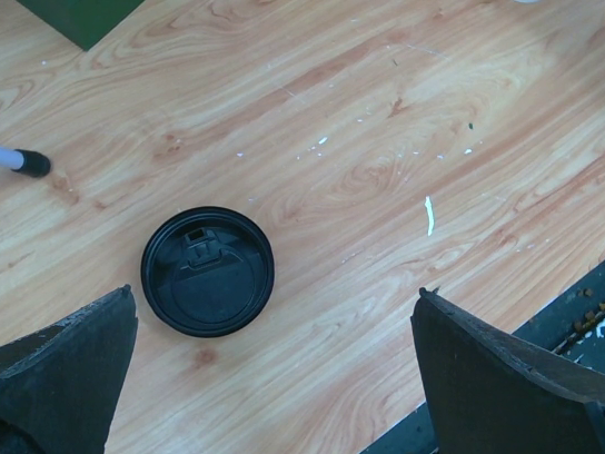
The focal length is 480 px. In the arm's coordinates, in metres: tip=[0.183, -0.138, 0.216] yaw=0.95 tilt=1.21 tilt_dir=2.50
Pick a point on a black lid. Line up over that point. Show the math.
Black lid: at (206, 270)
Where the gripper would land: (257, 356)
Gap right in the image ≈ -0.038 m
Gap up in the image ≈ 0.059 m
Image right, in the arm's axes = (cos(yaw), sin(yaw)) = (cos(0.95), sin(0.95)) = (0.582, 0.813)
Image up, in the arm's axes = (-sin(yaw), cos(yaw)) = (-0.813, 0.582)
Move = gap right × image right + gap up × image up = -0.038 × (0.582, 0.813) + 0.059 × (-0.813, 0.582) = (-0.070, 0.003) m
New position = tip + move = (0.183, -0.138) + (-0.070, 0.003) = (0.113, -0.135) m
Distance to move = √((-0.070)² + 0.003²) = 0.070 m
Lined up to begin with (within 0.02 m)? 0.070 ≥ 0.02, so no
